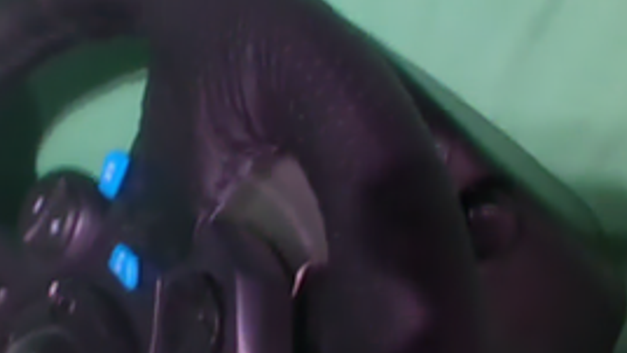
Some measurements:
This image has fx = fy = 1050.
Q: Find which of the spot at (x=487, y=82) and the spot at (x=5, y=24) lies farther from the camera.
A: The spot at (x=487, y=82)
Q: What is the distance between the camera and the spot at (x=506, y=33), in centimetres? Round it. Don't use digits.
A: Forty-five centimetres
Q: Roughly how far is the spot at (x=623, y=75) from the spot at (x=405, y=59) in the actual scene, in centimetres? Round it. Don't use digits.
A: Nine centimetres
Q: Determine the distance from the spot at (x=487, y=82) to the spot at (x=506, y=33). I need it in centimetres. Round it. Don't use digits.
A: Two centimetres
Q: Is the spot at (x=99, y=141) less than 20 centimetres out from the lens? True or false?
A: False
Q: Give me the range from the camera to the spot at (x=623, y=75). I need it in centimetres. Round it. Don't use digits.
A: Forty-five centimetres
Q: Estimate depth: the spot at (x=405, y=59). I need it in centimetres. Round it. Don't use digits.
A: Forty-four centimetres
